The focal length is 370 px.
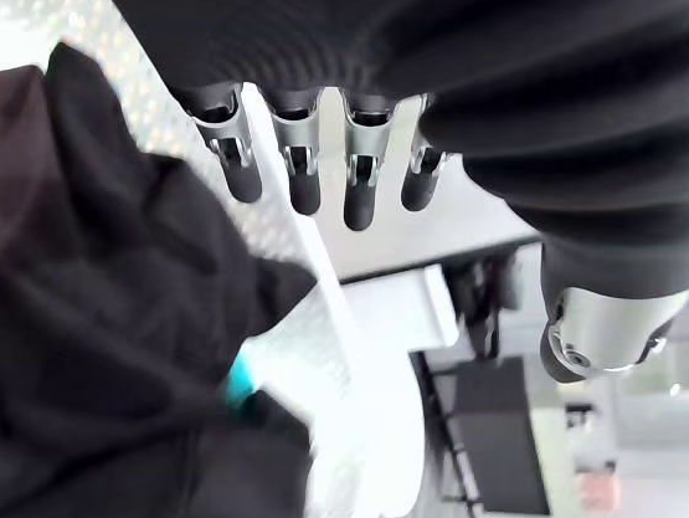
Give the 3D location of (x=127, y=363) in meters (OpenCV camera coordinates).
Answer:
(-0.091, 0.044, 0.165)

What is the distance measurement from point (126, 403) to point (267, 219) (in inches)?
4.39

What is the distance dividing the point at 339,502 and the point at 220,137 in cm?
25.1

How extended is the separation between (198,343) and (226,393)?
0.03m

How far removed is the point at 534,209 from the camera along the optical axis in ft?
0.27

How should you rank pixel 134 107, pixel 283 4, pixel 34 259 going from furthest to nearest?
pixel 134 107 → pixel 34 259 → pixel 283 4

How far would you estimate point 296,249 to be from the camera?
0.738 ft

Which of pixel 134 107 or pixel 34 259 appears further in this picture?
pixel 134 107

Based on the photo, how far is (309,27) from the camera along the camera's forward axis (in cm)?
5.4

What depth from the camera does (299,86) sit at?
72mm

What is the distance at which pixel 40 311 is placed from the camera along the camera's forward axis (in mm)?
148

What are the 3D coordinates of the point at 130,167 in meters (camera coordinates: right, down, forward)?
(-0.098, -0.042, 0.182)

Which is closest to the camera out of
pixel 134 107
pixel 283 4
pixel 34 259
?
pixel 283 4

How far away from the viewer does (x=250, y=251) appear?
0.716ft

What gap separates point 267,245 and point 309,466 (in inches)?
4.87

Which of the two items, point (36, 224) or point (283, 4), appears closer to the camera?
point (283, 4)

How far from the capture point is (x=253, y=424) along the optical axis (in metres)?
0.19

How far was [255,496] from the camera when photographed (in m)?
0.17

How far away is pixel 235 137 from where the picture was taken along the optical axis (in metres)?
0.12

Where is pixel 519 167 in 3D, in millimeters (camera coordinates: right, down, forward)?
(33, -17, 69)

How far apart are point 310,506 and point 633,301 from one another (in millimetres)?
247

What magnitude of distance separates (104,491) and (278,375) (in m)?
0.12
